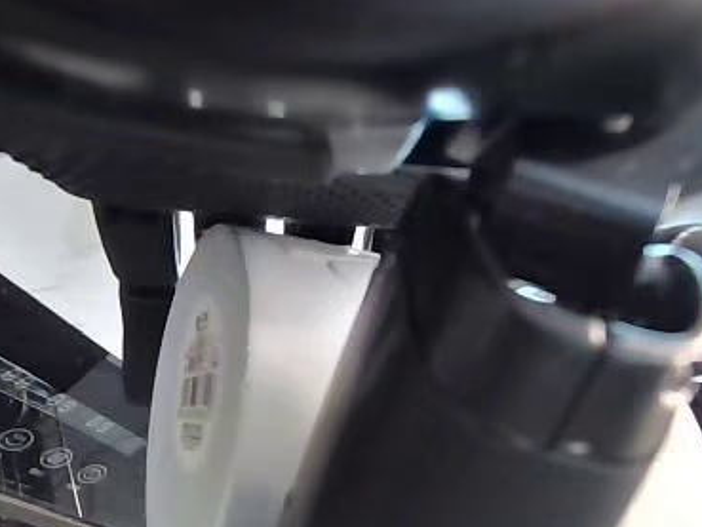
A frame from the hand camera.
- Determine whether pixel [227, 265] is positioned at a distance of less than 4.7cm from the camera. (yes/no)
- no
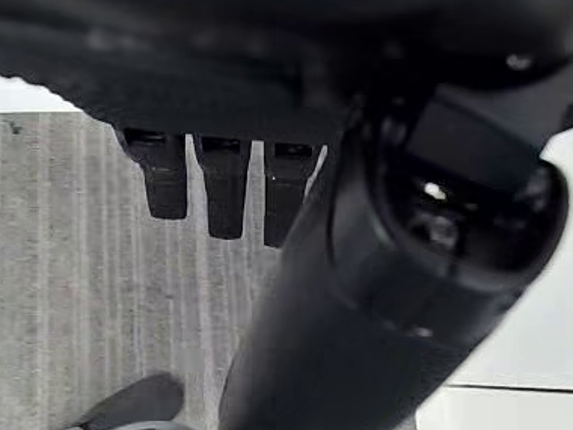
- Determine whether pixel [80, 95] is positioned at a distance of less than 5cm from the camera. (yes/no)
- no
